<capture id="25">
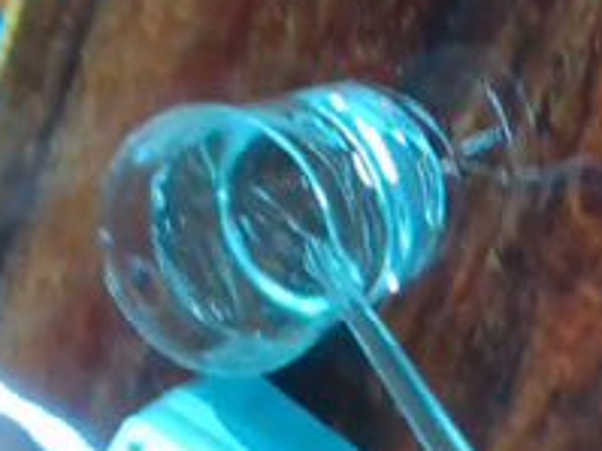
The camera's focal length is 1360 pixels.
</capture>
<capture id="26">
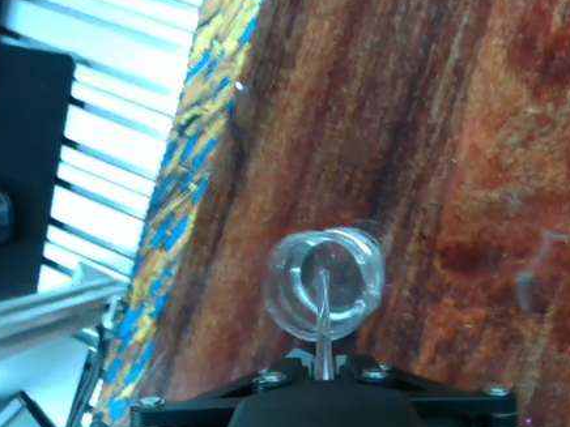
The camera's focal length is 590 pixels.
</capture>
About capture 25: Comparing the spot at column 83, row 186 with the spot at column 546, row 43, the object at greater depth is the spot at column 83, row 186.
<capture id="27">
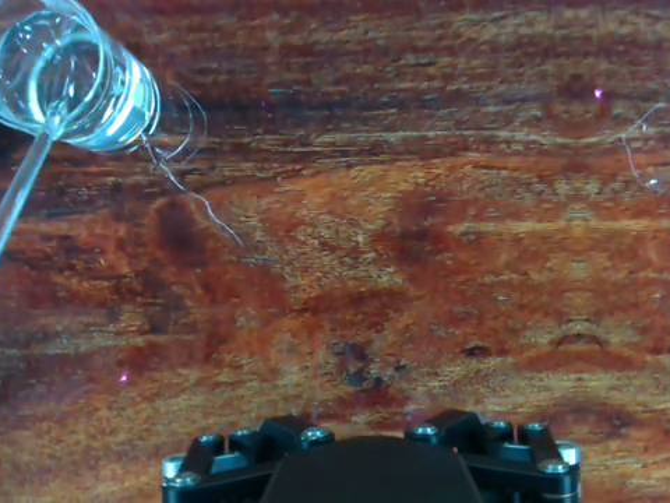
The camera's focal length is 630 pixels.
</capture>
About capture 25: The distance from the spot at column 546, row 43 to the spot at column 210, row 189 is 0.123 meters.
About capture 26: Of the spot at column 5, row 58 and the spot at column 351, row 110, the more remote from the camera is the spot at column 5, row 58.
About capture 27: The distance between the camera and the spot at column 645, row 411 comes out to 0.449 meters.
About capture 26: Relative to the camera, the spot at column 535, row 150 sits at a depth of 0.470 meters.
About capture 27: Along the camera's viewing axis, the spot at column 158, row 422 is 0.469 meters out.
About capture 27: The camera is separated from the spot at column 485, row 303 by 0.455 meters.
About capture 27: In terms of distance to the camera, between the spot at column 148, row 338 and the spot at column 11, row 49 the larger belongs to the spot at column 148, row 338.
